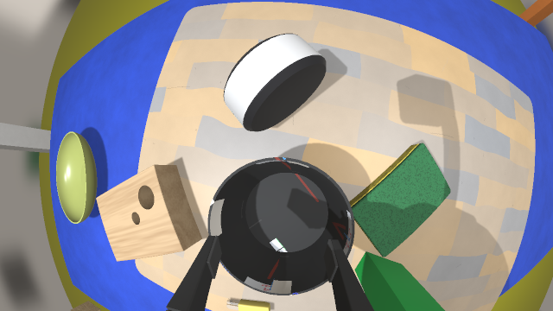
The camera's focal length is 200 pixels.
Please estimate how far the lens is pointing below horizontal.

81 deg.

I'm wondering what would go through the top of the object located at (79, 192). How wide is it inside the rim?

15cm.

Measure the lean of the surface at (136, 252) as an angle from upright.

90 deg.

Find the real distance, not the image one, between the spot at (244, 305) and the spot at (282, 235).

10cm.

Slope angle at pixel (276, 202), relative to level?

0 deg.

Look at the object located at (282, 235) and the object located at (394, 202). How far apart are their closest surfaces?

1cm.

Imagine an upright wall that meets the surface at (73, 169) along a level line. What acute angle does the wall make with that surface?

59 deg.

